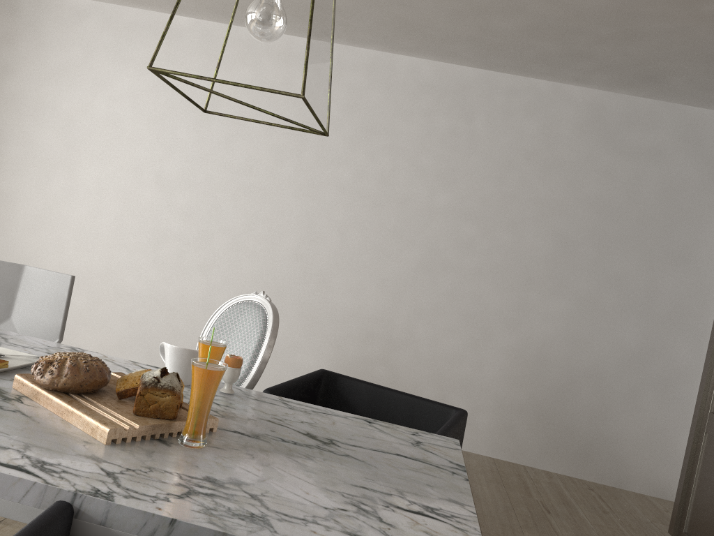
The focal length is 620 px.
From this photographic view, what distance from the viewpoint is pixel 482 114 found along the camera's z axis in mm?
3906

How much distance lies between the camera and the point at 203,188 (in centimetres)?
409

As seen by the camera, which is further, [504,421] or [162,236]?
[162,236]

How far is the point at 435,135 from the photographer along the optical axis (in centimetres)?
394

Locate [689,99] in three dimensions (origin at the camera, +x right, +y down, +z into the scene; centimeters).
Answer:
(198, -100, 368)

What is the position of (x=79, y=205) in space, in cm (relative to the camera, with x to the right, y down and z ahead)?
(-187, -42, 417)

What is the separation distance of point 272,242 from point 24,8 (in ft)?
7.81

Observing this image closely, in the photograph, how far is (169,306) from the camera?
13.4 ft

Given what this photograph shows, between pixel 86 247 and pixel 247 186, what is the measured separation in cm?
117

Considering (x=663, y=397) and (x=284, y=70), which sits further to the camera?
(x=284, y=70)

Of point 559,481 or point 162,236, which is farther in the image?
point 162,236

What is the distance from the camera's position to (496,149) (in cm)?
389

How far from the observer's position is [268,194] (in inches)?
159

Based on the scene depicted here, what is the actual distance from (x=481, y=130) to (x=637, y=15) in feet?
4.03

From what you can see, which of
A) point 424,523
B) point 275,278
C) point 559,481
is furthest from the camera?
point 275,278

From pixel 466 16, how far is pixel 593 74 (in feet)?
3.03

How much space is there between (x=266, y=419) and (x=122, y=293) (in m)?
2.98

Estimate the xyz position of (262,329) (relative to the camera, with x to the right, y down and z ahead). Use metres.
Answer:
(-0.32, 0.21, 2.07)

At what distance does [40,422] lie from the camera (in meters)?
1.14

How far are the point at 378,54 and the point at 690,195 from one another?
6.97ft

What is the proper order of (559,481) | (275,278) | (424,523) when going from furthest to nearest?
(275,278) → (559,481) → (424,523)

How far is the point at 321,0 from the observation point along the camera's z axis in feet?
4.05

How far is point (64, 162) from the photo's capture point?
419 cm
